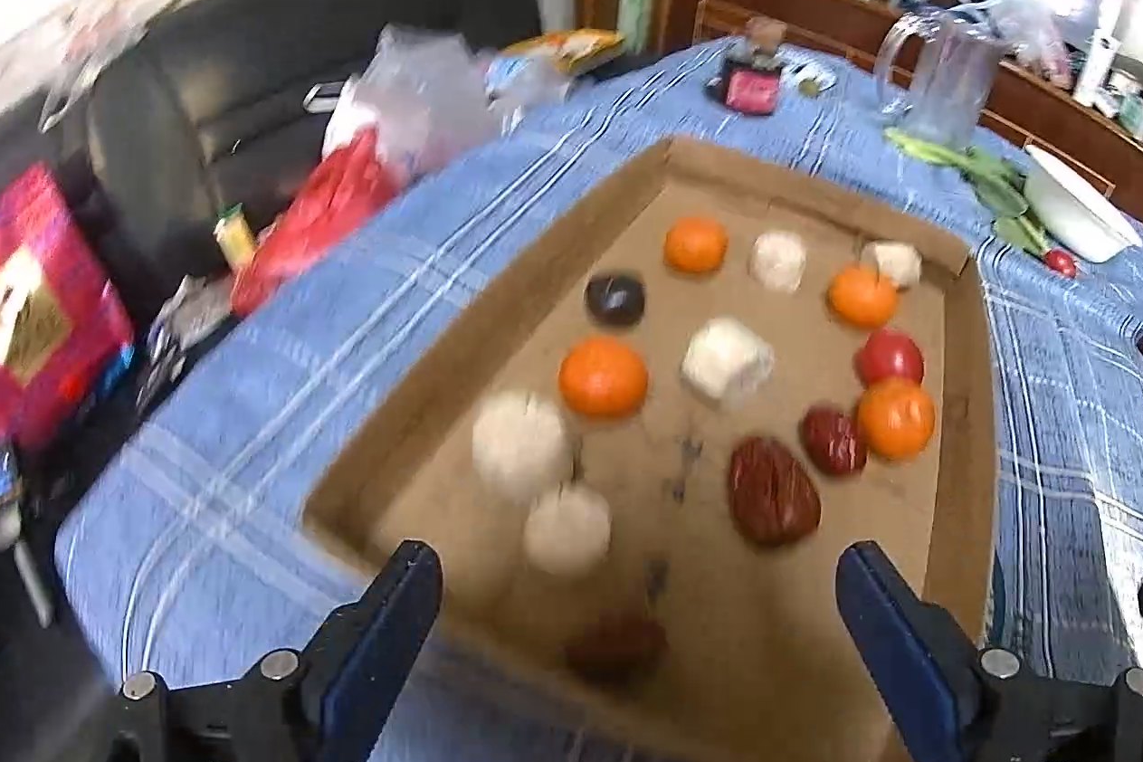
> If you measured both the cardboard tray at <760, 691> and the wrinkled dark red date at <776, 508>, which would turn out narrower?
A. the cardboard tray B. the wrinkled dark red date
B
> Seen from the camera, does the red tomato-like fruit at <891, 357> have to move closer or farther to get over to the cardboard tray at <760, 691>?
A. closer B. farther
A
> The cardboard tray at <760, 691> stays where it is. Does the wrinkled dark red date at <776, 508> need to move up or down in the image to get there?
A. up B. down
B
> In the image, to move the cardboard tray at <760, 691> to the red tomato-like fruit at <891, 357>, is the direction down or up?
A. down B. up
B
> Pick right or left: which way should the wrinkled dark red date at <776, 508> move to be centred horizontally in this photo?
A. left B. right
A
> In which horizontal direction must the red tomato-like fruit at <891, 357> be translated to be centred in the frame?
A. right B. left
B
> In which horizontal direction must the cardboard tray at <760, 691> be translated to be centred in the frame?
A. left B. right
A
